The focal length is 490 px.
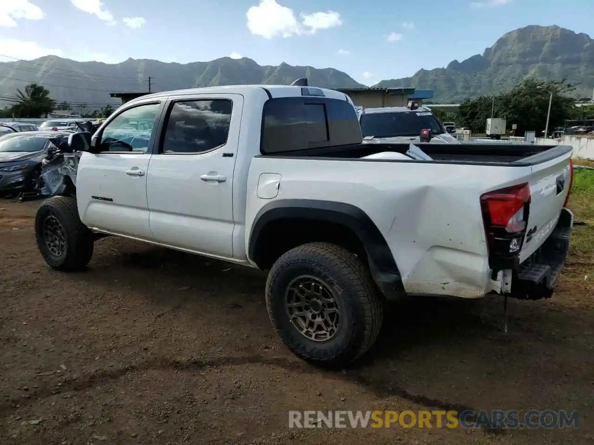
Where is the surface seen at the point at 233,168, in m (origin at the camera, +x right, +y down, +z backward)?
(-0.47, -0.40, -3.60)

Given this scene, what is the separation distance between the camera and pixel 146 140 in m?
4.36

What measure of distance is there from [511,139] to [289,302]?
34192 mm

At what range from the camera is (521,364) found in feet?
10.8

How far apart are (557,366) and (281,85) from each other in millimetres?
2911

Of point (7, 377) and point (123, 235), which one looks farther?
point (123, 235)

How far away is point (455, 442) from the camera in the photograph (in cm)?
254

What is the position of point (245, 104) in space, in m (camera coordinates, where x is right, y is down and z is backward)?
(-0.39, -0.90, -3.69)

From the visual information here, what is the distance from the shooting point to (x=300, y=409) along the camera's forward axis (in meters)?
2.86

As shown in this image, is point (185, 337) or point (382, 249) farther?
point (185, 337)

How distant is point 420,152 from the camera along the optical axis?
4.27m

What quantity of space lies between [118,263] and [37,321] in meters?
1.70

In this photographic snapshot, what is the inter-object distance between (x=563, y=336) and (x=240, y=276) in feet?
10.1

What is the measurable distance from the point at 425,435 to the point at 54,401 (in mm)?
2184

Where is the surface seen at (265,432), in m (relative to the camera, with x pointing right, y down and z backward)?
(-0.17, 1.15, -2.66)

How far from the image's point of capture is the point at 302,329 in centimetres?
332

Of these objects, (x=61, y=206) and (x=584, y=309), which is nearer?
(x=584, y=309)

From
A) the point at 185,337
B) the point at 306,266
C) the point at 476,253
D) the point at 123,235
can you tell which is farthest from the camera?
the point at 123,235

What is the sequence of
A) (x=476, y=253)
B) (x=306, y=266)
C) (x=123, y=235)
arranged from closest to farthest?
(x=476, y=253)
(x=306, y=266)
(x=123, y=235)

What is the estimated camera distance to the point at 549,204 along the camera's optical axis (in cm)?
315

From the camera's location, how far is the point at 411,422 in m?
2.73

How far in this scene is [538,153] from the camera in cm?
367

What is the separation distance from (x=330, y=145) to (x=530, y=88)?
5899 centimetres
